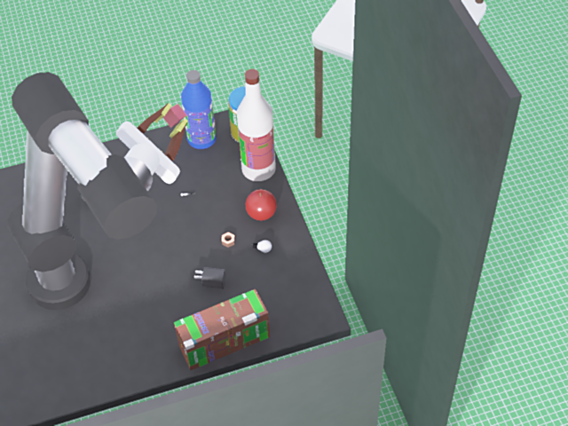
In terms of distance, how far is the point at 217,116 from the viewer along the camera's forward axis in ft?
8.016

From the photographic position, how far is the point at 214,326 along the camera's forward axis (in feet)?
6.547

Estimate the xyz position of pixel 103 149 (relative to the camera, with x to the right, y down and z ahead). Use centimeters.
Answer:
(-30.8, -10.8, 177.5)

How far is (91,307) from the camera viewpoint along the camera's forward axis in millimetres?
2139

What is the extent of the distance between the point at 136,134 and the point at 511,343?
5.361 feet

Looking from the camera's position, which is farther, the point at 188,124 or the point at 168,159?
the point at 188,124

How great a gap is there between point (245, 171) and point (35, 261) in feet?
1.781

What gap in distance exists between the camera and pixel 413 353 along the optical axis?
2.677 metres

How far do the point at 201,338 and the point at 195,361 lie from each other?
0.071 meters

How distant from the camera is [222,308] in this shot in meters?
2.019

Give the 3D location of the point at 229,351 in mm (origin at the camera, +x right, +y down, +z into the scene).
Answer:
(-108, 275, 2057)

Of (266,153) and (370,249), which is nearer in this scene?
(266,153)

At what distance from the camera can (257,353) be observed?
2.064 metres

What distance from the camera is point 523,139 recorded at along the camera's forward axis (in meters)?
3.566

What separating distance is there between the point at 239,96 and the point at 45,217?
22.56 inches

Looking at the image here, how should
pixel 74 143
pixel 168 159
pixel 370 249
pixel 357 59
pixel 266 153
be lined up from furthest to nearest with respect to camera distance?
pixel 370 249 → pixel 357 59 → pixel 266 153 → pixel 168 159 → pixel 74 143

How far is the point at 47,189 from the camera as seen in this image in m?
1.895
